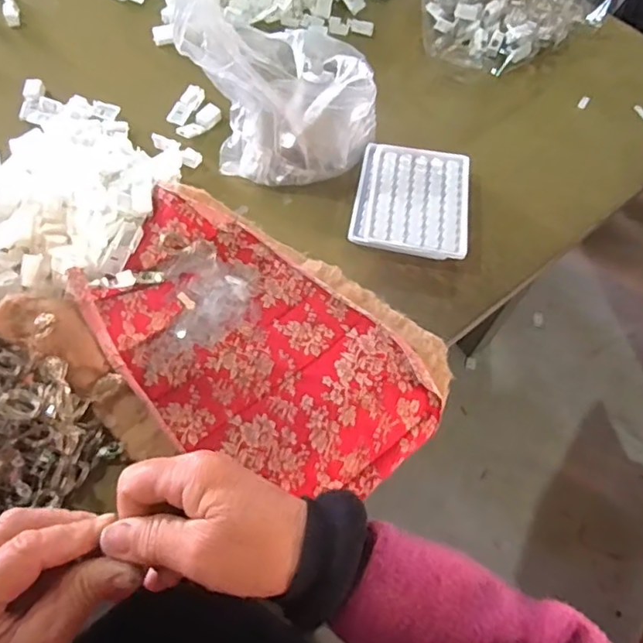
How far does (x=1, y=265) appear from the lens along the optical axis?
43.7 cm

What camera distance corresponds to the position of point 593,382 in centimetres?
129.5

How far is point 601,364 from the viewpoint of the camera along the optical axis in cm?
131.3

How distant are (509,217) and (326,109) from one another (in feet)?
0.699

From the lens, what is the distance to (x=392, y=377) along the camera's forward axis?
46.8 cm

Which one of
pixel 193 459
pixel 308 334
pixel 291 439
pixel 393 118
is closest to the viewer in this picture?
pixel 193 459

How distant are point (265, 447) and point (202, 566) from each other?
0.156 m

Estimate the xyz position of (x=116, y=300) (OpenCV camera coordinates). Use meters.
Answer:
(-0.167, -0.017, 0.449)

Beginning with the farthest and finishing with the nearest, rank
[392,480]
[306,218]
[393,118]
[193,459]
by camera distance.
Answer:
[392,480]
[393,118]
[306,218]
[193,459]

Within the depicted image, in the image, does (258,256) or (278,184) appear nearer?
(258,256)

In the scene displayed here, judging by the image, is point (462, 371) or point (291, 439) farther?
point (462, 371)

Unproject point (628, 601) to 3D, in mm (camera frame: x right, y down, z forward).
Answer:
(549, 500, 1072)

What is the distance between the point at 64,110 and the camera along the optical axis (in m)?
0.582

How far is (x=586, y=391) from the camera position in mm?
1285

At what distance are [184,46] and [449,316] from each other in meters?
0.332

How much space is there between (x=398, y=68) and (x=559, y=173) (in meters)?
0.224

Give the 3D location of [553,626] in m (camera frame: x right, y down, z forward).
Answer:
(0.120, 0.158, 0.309)

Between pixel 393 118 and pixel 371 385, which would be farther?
pixel 393 118

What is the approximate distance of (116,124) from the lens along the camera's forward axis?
583mm

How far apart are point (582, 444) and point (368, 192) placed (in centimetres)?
92.5

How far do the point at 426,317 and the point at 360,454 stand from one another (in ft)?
0.447

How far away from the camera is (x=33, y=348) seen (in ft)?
1.357

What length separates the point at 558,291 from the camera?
4.447ft
